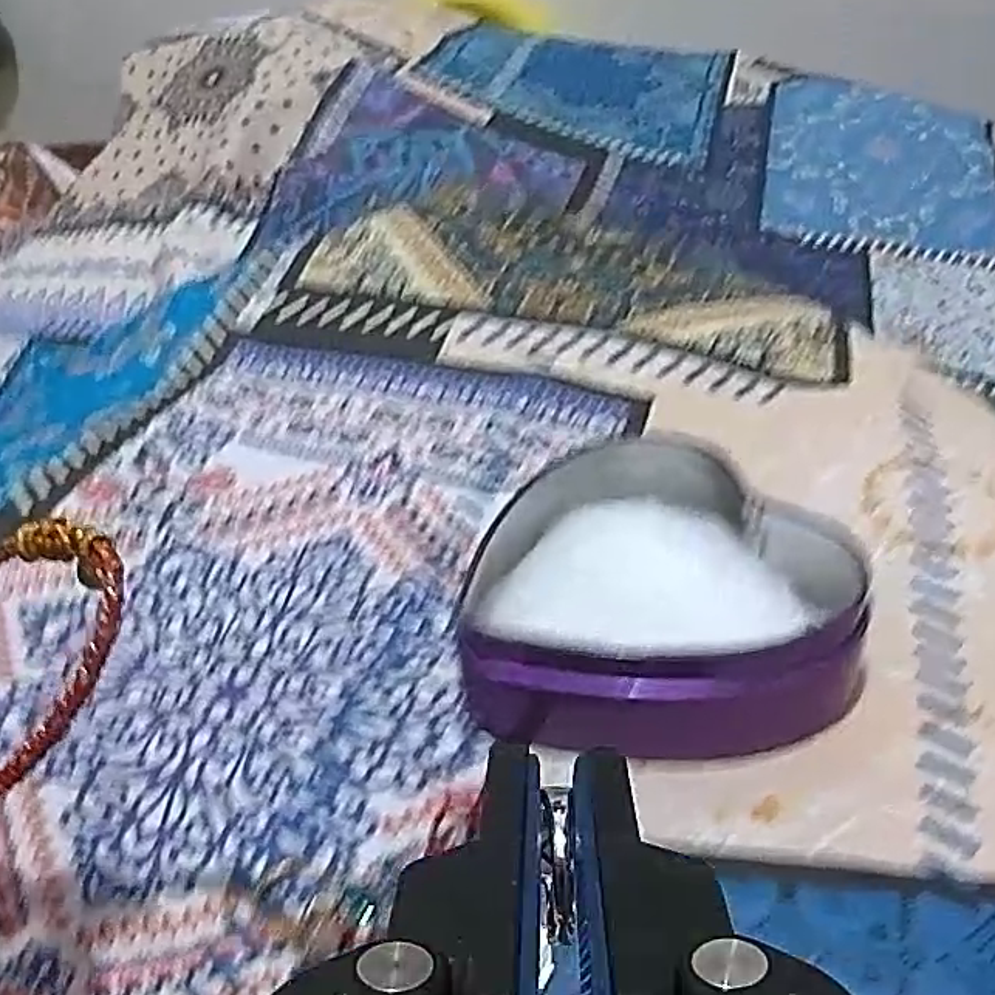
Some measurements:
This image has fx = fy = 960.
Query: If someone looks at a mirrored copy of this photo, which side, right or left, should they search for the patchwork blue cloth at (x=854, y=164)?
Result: left
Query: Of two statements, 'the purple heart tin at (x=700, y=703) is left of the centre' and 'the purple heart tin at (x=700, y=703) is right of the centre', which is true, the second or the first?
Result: the second
